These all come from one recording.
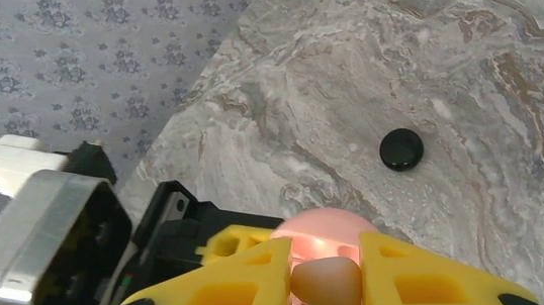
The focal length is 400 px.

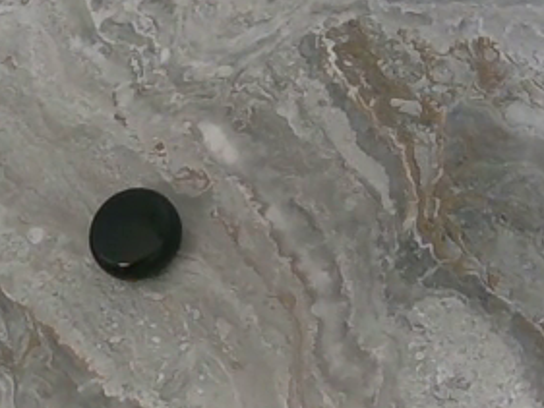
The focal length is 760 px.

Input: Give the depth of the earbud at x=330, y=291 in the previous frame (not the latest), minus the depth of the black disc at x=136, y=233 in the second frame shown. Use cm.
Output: -29.9cm.
